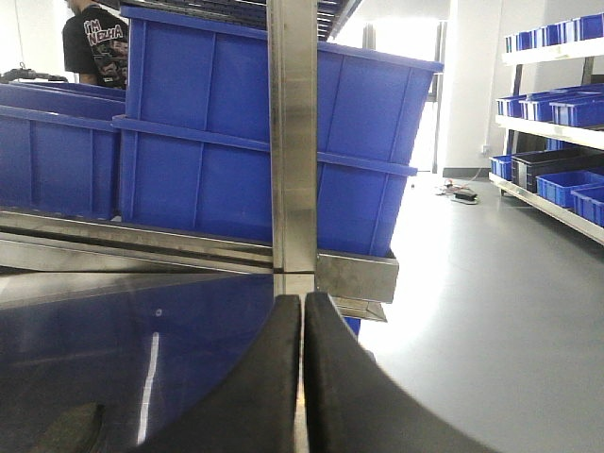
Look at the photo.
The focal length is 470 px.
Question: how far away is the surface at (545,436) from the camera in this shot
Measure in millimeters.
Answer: 1469 mm

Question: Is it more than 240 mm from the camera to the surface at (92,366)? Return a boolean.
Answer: true

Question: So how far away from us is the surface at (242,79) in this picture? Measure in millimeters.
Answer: 685 mm

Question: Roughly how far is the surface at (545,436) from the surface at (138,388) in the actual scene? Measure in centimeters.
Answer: 150.1 cm

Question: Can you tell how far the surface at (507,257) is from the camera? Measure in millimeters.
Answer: 2893 mm

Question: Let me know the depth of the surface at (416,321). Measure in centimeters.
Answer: 216.6 cm

